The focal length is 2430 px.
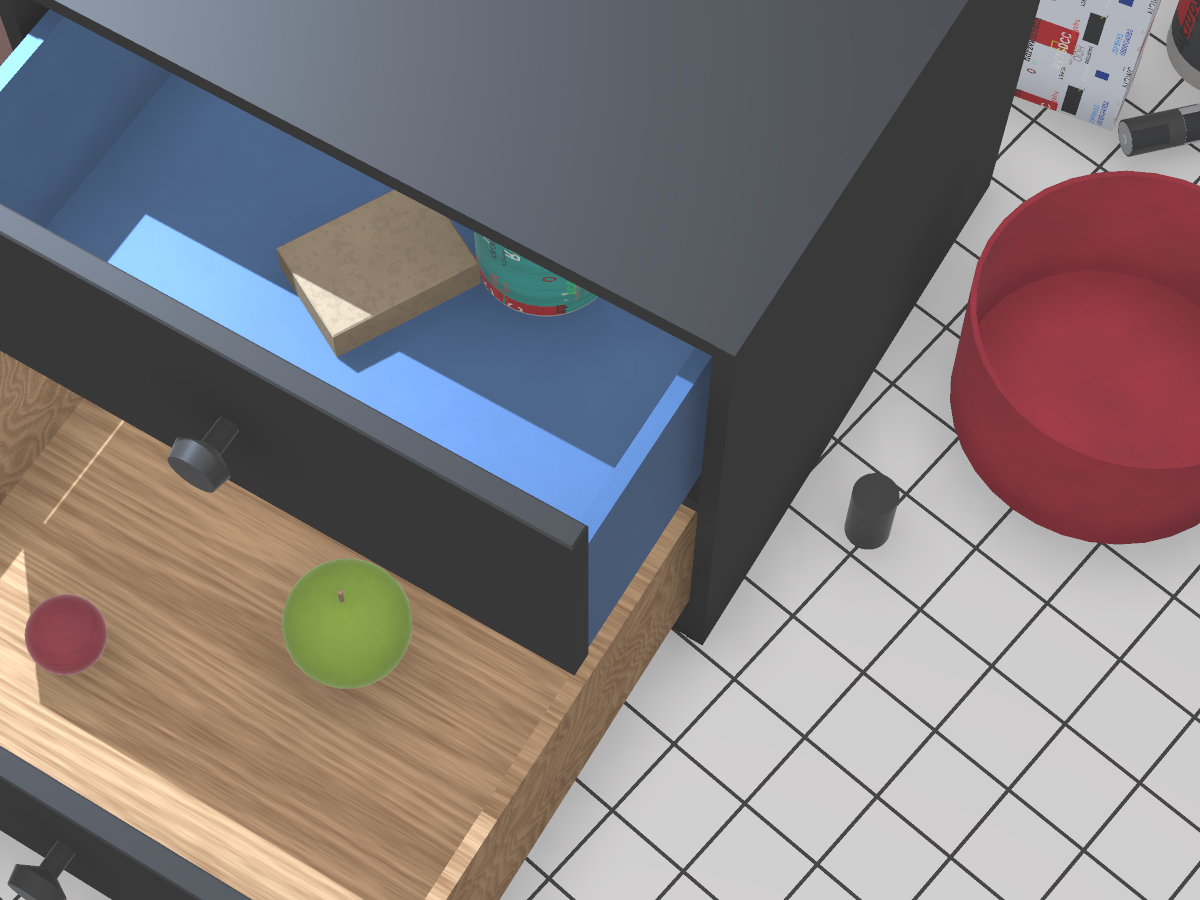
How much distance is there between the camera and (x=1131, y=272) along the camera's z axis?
4.341 ft

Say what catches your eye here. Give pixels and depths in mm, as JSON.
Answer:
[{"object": "battery", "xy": [1160, 130], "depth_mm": 1348}, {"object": "cylinder", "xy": [871, 511], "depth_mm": 1221}]

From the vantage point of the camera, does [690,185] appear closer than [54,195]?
Yes

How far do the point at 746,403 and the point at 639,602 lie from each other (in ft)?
0.444

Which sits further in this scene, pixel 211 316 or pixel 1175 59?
pixel 1175 59

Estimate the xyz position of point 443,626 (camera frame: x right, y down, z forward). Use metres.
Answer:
(-0.079, 0.089, 1.224)

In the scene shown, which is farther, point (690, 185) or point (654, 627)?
point (654, 627)

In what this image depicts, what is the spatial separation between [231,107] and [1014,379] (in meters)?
0.435

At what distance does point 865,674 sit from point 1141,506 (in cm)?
16.1

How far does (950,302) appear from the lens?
1.322m

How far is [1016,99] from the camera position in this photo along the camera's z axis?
4.530 ft

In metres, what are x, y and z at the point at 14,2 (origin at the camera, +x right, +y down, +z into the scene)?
(-0.255, -0.195, 1.061)

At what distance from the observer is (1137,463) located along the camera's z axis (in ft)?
3.851

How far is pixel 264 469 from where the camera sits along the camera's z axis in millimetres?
1056

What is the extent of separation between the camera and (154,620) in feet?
4.018

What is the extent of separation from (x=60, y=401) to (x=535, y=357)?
0.283 m

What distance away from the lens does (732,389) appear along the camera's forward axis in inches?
38.79

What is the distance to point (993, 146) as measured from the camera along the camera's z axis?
1298 millimetres
